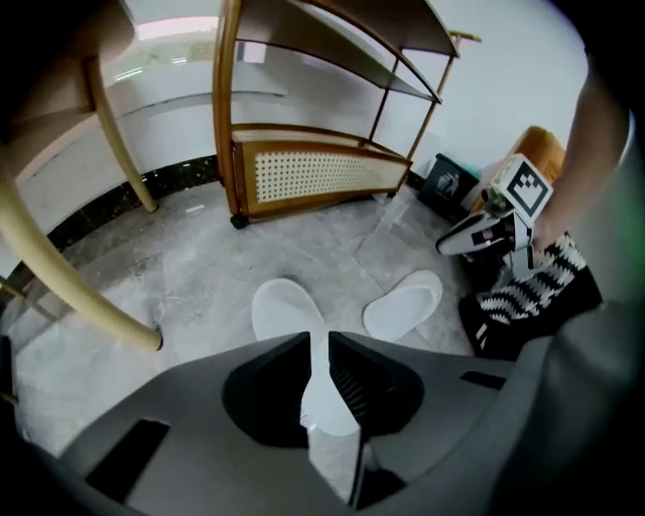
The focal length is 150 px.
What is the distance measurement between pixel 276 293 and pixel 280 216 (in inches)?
8.73

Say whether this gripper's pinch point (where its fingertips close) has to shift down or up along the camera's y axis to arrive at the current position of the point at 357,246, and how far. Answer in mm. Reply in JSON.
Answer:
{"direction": "up", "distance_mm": 83}

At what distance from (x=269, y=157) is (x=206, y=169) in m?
0.34

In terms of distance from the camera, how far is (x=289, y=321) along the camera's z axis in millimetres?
223

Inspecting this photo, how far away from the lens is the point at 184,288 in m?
0.22

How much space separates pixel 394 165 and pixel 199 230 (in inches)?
25.02

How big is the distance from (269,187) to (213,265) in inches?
7.72

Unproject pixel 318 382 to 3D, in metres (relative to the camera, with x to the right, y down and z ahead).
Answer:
(-0.004, 0.184, 0.187)

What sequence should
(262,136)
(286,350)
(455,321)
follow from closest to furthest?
1. (286,350)
2. (455,321)
3. (262,136)

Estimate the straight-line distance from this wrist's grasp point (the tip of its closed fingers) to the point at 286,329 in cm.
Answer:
13.5

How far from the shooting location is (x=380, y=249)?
0.41m

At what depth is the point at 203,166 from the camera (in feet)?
1.24

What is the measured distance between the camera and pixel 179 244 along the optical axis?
0.27 meters

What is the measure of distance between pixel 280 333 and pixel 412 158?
3.864ft

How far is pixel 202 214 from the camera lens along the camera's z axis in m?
0.34

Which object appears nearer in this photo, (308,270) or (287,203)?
(308,270)

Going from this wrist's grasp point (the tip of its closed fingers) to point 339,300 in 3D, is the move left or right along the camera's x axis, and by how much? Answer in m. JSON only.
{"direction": "right", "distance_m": 0.026}

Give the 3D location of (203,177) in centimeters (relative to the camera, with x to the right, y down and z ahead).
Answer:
(-40.0, -27.1, 40.2)

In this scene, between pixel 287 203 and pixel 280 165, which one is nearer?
pixel 280 165

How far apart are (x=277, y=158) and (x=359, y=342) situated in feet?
1.04

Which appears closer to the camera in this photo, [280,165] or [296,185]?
[280,165]

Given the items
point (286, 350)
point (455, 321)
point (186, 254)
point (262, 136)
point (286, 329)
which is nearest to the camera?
point (286, 350)

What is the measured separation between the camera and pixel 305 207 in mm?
403

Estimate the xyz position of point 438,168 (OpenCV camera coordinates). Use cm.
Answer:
(63.5, -48.3, 63.1)

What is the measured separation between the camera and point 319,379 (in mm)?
190

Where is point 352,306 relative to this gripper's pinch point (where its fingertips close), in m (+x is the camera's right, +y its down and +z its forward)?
(0.051, 0.041, 0.172)

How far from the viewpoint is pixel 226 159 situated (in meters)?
0.22
